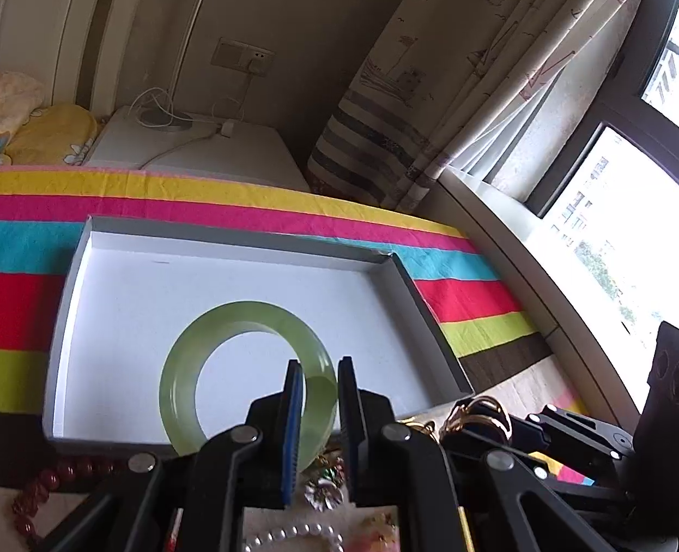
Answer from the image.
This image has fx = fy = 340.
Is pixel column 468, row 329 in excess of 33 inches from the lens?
No.
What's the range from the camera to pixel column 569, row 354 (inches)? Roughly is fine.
Estimated at 17 inches.
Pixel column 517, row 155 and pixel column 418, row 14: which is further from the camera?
Pixel column 517, row 155, it's more distant.
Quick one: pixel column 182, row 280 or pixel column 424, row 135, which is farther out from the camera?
Pixel column 424, row 135 is farther.
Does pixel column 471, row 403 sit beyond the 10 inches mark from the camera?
No.
